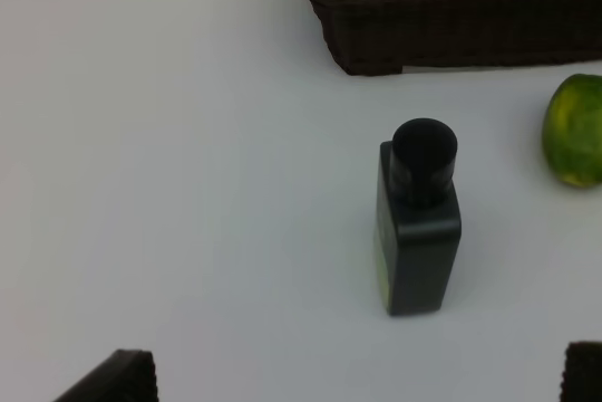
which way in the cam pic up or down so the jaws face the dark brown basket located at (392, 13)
Up
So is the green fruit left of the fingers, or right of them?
Right
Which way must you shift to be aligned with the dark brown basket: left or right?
Right
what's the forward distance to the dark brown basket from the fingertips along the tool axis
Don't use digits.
Fifteen inches
